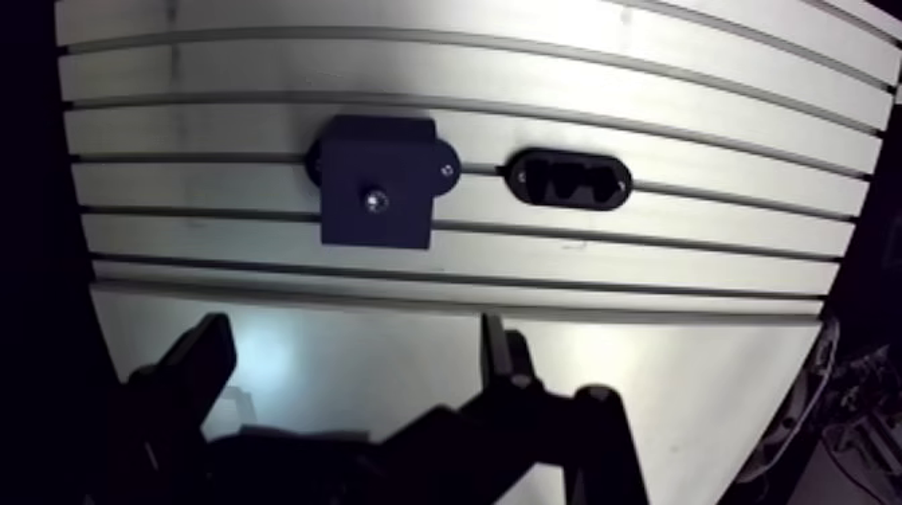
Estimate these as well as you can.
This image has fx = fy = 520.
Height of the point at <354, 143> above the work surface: 7 centimeters
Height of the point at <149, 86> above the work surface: 0 centimeters
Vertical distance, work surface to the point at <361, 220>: 7 centimeters
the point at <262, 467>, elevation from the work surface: 32 centimeters
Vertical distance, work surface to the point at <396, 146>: 7 centimeters
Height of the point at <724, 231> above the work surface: 0 centimeters
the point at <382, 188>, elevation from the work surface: 7 centimeters
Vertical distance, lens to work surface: 39 centimeters
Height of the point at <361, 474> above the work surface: 32 centimeters
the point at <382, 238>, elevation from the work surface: 7 centimeters
